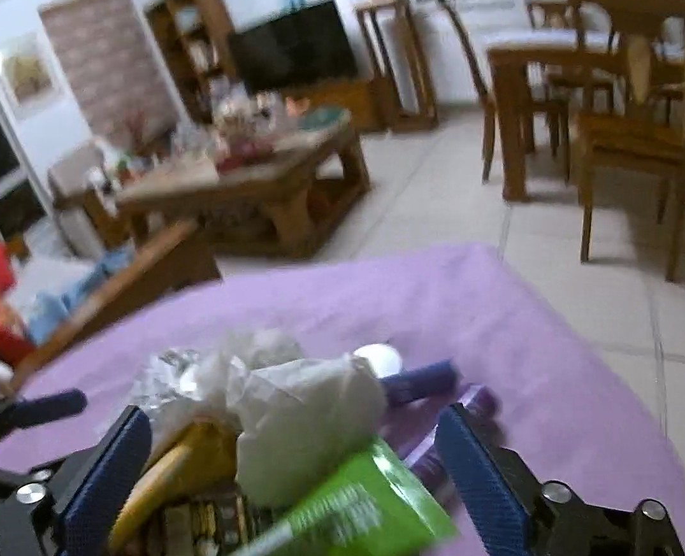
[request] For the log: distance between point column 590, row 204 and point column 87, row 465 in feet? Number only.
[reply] 5.4
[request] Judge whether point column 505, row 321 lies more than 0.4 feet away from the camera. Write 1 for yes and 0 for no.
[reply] 1
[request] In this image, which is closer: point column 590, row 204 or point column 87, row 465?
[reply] point column 87, row 465
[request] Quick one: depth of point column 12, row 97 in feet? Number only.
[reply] 7.6
